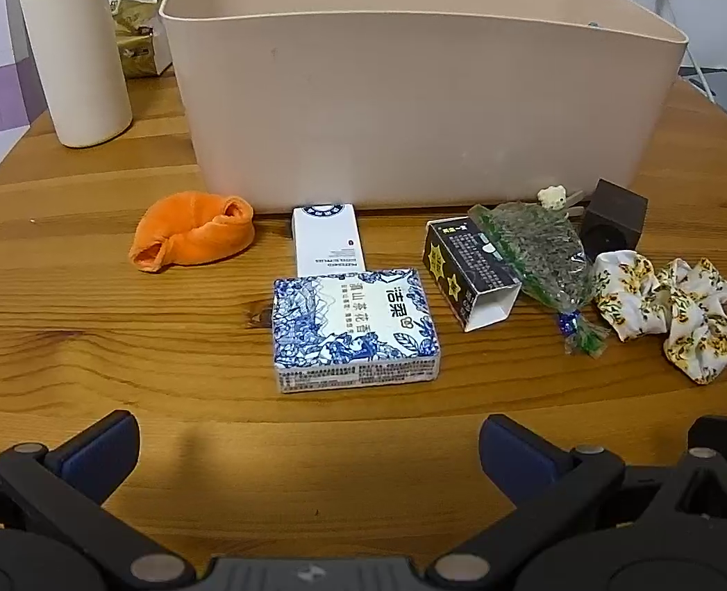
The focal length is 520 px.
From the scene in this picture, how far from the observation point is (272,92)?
21.8cm

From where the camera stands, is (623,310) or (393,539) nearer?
(393,539)

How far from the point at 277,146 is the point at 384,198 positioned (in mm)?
64

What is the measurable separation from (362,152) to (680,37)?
0.208 metres

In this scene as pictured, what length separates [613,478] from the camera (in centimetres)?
8.5

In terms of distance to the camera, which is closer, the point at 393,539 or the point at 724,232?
the point at 393,539

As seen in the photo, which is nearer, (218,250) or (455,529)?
(455,529)

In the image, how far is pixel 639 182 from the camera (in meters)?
0.335

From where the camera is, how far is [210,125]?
9.18 inches

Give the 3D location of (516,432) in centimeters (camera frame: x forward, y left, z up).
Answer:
(12.3, -3.9, -3.4)

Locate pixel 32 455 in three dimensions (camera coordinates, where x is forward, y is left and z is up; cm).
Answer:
(8.4, 6.5, -3.2)

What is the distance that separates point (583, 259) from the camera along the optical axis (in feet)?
0.799

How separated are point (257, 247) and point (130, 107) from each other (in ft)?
0.677

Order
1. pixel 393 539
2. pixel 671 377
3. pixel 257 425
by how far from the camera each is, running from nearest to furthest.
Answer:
pixel 393 539 → pixel 257 425 → pixel 671 377

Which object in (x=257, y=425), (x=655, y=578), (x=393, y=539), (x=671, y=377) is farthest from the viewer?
(x=671, y=377)

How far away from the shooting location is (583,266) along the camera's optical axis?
24.2cm

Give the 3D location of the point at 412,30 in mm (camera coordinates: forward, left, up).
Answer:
(200, -23, 112)

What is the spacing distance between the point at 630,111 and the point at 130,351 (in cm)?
28.4

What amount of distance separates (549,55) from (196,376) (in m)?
0.217

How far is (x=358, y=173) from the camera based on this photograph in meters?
0.258

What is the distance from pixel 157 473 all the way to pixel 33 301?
0.429 feet

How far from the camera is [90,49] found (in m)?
0.302

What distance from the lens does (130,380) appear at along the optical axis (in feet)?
0.675
